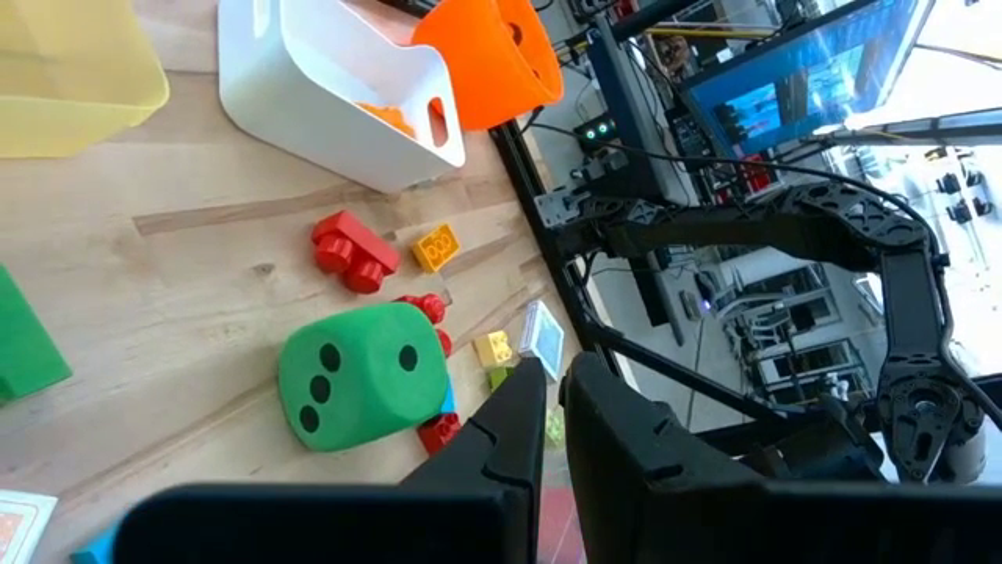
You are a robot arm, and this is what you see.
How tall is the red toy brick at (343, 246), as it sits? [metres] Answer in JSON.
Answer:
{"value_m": 0.031}
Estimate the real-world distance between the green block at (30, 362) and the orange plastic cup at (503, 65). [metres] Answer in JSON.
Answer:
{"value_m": 0.480}
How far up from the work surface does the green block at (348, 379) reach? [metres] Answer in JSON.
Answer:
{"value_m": 0.078}
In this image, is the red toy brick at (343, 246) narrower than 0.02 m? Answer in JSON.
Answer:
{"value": false}
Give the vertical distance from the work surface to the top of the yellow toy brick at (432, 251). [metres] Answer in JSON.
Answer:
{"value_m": 0.021}
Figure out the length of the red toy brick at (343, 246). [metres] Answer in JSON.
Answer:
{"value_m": 0.062}
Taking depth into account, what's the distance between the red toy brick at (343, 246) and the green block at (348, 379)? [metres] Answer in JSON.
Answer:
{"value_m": 0.124}
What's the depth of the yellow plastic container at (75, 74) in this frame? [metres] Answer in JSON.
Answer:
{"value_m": 0.269}
